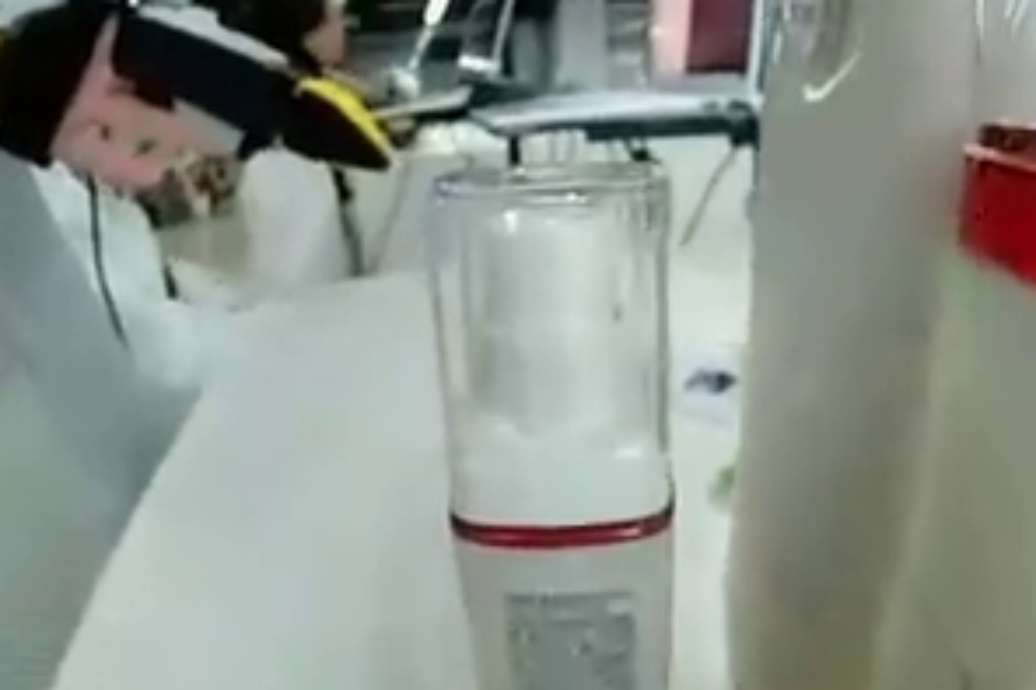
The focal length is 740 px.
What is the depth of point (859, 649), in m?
0.088
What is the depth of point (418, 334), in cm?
43.8
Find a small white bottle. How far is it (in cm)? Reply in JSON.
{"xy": [547, 253], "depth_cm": 7.2}
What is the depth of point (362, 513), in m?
0.250
